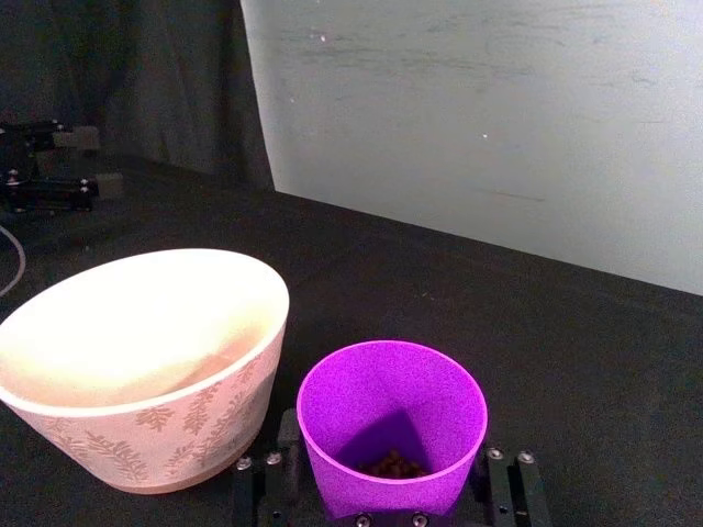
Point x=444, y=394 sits 15 cm from the camera.
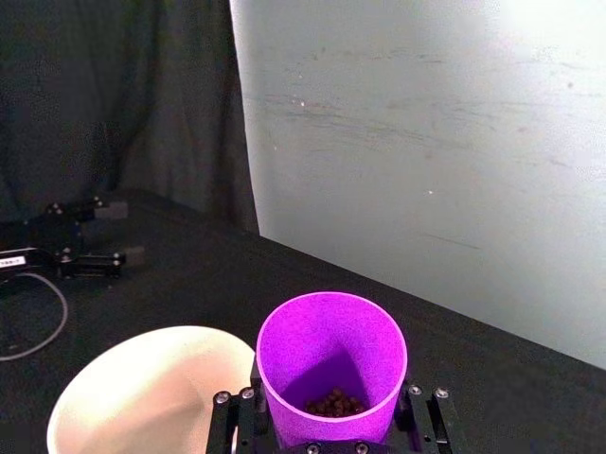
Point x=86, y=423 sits 25 cm from the camera.
